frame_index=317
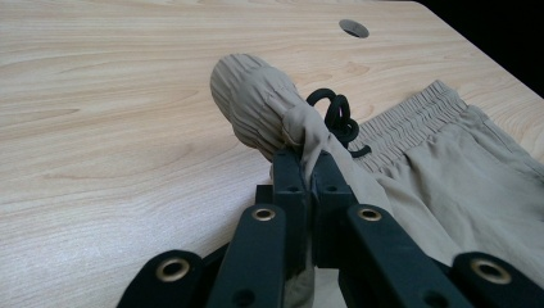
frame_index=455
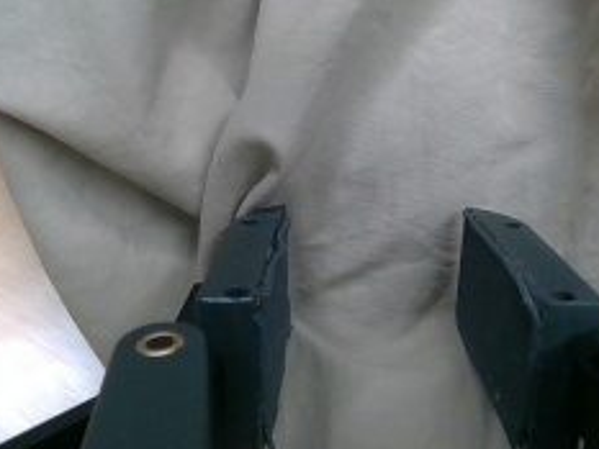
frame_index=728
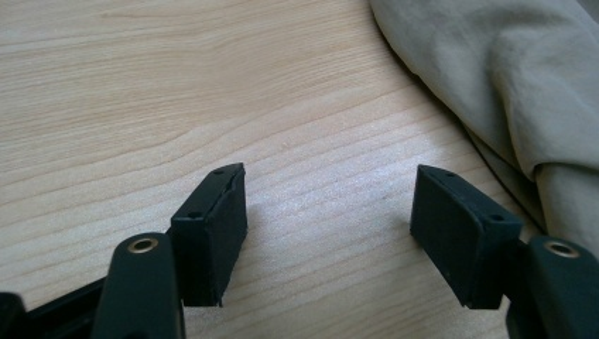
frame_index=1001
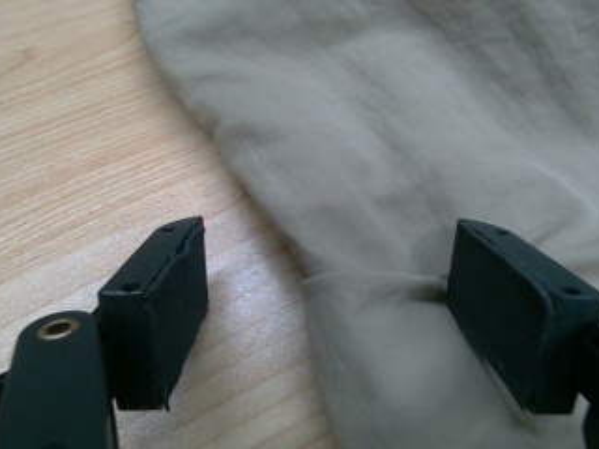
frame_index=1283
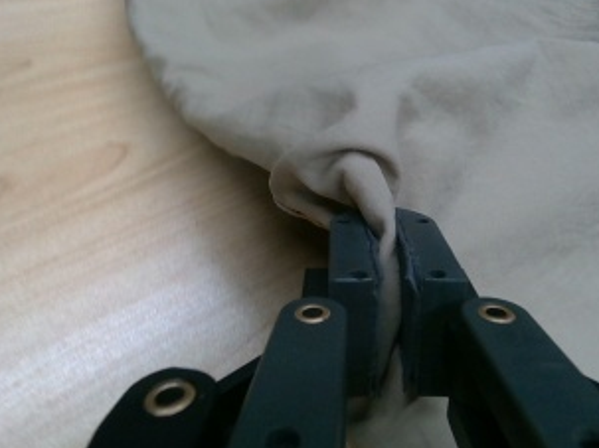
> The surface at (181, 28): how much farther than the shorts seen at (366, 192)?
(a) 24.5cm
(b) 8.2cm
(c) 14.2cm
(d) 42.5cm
b
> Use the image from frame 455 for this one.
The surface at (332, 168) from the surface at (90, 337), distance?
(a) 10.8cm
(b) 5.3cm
b
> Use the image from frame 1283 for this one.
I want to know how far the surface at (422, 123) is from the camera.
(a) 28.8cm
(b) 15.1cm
b
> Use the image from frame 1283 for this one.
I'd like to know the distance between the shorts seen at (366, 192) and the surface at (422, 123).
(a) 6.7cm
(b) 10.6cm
a
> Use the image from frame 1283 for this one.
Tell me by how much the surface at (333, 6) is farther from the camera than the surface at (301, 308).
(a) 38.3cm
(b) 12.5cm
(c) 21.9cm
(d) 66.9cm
b
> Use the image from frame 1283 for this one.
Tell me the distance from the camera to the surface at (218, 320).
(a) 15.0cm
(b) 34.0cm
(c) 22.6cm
a
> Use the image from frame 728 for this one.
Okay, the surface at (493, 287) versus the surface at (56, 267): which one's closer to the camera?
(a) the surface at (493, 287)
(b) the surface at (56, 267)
a
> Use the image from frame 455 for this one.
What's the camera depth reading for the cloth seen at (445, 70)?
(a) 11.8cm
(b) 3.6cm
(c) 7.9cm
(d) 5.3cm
a
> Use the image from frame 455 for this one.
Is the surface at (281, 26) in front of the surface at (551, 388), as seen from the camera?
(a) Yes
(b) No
b
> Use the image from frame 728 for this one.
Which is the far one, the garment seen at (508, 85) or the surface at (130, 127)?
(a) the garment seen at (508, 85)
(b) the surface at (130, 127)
b
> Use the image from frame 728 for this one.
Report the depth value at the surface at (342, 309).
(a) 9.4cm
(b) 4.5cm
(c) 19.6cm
a
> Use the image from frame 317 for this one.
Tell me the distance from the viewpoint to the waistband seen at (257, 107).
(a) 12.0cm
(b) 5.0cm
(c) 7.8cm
a
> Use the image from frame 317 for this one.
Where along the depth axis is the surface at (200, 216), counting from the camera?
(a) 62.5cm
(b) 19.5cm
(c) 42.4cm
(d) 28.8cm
b
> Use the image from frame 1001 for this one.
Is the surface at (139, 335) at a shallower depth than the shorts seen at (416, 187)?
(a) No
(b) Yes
b
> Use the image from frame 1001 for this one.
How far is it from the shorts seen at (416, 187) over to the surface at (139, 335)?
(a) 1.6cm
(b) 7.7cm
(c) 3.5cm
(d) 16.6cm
b
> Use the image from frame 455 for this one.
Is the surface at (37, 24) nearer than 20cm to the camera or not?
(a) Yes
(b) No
a
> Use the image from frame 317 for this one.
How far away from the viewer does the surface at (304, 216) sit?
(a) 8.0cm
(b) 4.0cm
a
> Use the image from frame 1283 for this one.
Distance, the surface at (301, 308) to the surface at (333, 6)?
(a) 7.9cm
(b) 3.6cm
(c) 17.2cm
c
